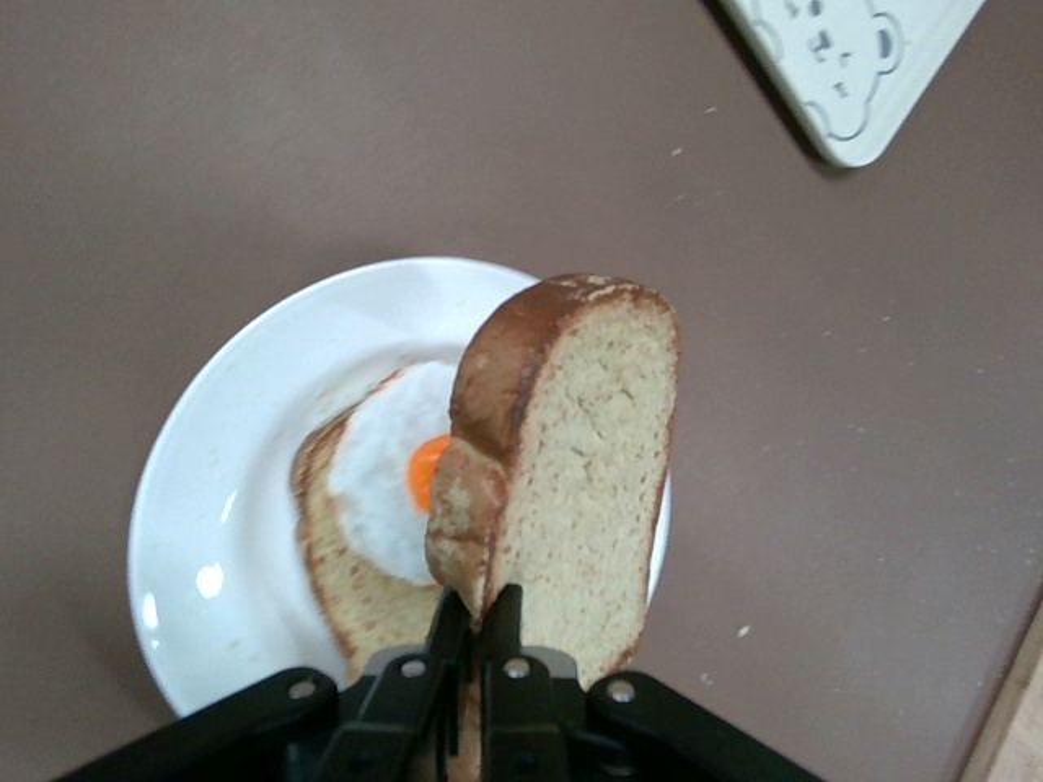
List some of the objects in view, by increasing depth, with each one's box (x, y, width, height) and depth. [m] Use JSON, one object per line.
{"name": "white plate", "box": [129, 257, 406, 458], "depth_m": 0.236}
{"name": "fried egg", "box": [328, 362, 128, 223], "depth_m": 0.247}
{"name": "white bear-print board", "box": [720, 0, 264, 168], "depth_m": 0.378}

